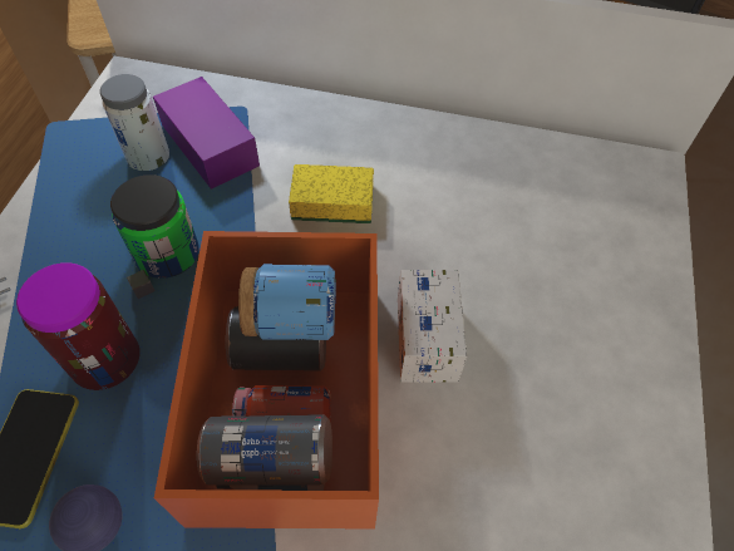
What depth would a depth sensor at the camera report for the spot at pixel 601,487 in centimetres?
Depth: 68.2 cm.
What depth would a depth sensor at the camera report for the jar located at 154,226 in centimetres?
Depth: 73.8 cm.
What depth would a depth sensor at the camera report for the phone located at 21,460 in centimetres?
Depth: 67.8 cm.
